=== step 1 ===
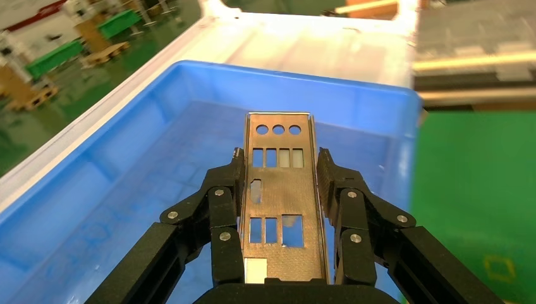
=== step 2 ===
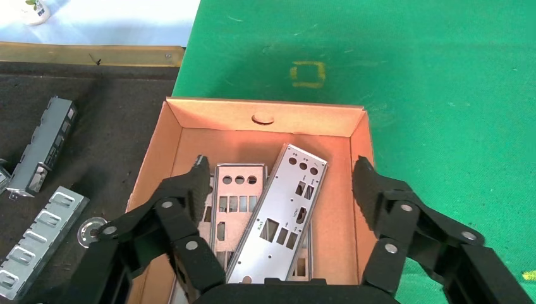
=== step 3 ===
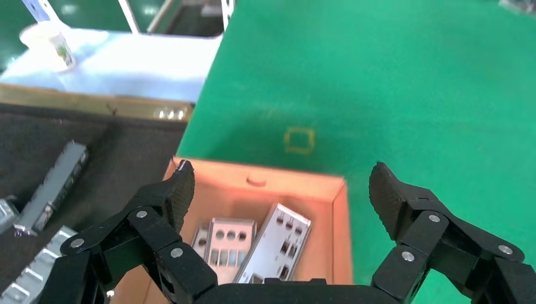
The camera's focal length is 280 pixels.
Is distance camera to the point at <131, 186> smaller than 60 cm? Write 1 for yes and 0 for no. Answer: 1
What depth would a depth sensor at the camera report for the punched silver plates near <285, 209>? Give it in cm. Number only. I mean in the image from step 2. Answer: 23.4
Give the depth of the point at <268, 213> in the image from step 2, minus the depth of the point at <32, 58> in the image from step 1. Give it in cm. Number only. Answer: -287.3
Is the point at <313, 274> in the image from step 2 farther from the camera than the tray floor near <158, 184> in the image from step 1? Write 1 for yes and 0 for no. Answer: 0
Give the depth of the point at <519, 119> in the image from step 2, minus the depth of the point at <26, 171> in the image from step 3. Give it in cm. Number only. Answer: -12.3
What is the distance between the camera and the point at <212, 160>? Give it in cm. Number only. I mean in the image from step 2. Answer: 26.6
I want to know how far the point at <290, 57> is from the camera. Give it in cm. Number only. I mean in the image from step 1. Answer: 62.8
